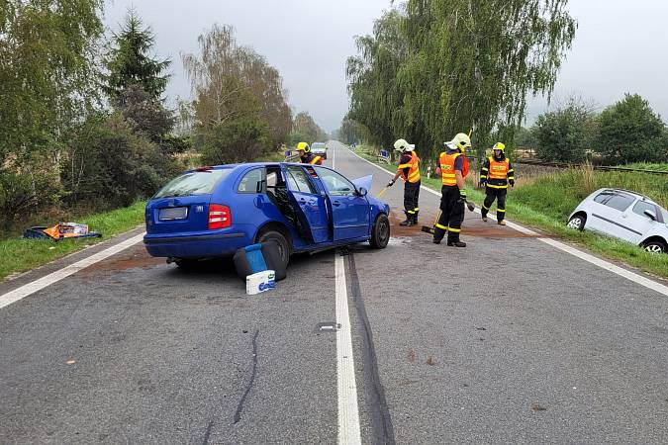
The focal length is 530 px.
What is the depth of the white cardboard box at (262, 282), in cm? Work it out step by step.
Endpoints: (245, 286), (275, 278)
True span ≈ 34.6 cm
Span in the image = √((275 - 245)² + (286 - 278)²) = 31 px
Depth = focal length × true span / span in the image = 530 × 34.6 / 31 = 591.5 cm
